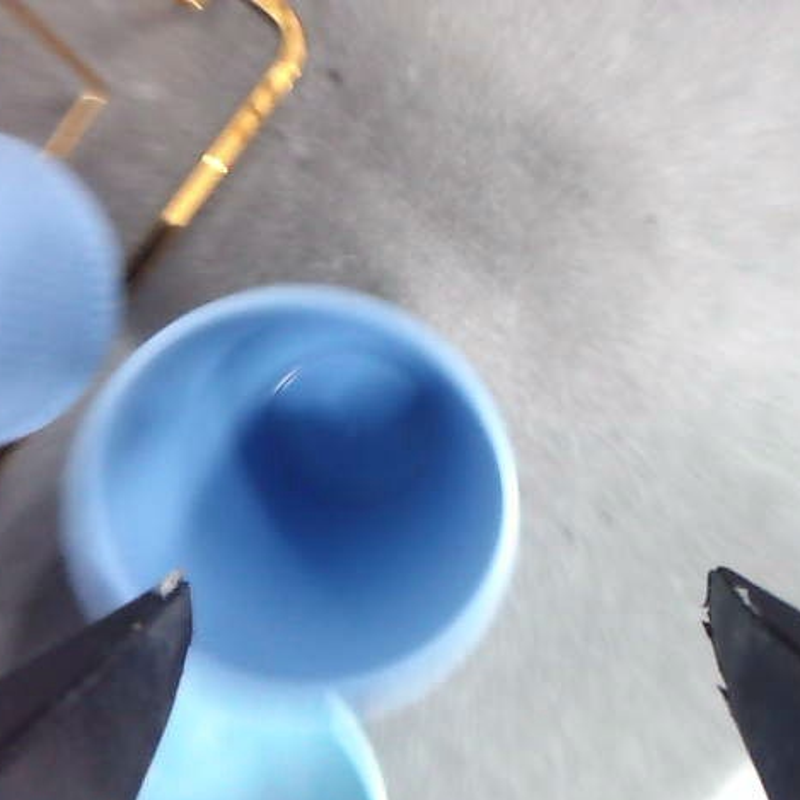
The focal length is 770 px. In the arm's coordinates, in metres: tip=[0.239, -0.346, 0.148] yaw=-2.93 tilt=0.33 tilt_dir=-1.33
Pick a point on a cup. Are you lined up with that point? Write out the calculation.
Cup: pixel (294, 463)
Where the gripper would land: (458, 487)
Offset right in the picture ≈ -0.053 m
Offset up in the picture ≈ 0.009 m
Picture right, in the arm's axes = (cos(yaw), sin(yaw)) = (cos(-2.93), sin(-2.93)) = (-0.978, -0.210)
Picture up, in the arm's axes = (-sin(yaw), cos(yaw)) = (0.210, -0.978)
Move = offset right * picture right + offset up * picture up = -0.053 * (-0.978, -0.210) + 0.009 * (0.210, -0.978) = (0.054, 0.002) m
Goal = tip + move = (0.239, -0.346) + (0.054, 0.002) = (0.293, -0.344) m
Length of the move = sqrt(0.054^2 + 0.002^2) = 0.054 m
Lined up (within 0.02 m)? 0.054 >= 0.02, so no
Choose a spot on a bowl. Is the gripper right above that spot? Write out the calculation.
Bowl: pixel (260, 770)
Where the gripper would land: (458, 487)
Offset right in the picture ≈ -0.066 m
Offset up in the picture ≈ -0.094 m
Picture right, in the arm's axes = (cos(yaw), sin(yaw)) = (cos(-2.93), sin(-2.93)) = (-0.978, -0.210)
Picture up, in the arm's axes = (-sin(yaw), cos(yaw)) = (0.210, -0.978)
Move = offset right * picture right + offset up * picture up = -0.066 * (-0.978, -0.210) + (-0.094) * (0.210, -0.978) = (0.045, 0.106) m
Goal = tip + move = (0.239, -0.346) + (0.045, 0.106) = (0.284, -0.240) m
Length of the move = sqrt(0.045^2 + 0.106^2) = 0.115 m
Lined up (within 0.02 m)? 0.115 >= 0.02, so no
